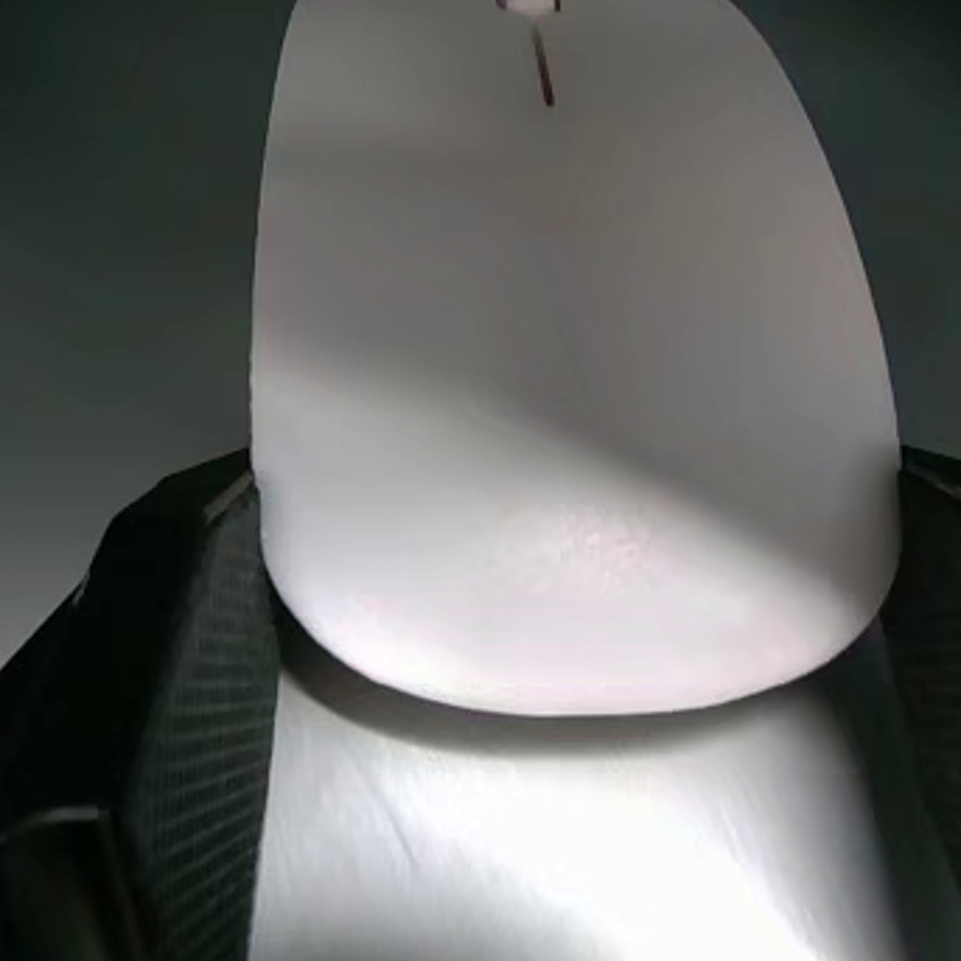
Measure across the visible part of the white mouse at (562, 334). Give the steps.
True size ≈ 5.6 cm
Endpoints: (253, 334), (878, 334)
Apparent size = 878 − 253 = 625 px
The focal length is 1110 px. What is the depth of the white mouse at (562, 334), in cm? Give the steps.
Depth = focal length × true size / apparent size = 1110 × 5.6 / 625 = 9.9 cm
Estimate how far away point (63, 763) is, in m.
0.061
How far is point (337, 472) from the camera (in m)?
0.089
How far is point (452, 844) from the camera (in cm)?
9.1
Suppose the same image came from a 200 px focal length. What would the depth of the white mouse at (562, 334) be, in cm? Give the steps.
Depth = focal length × true size / apparent size = 200 × 5.6 / 625 = 1.8 cm
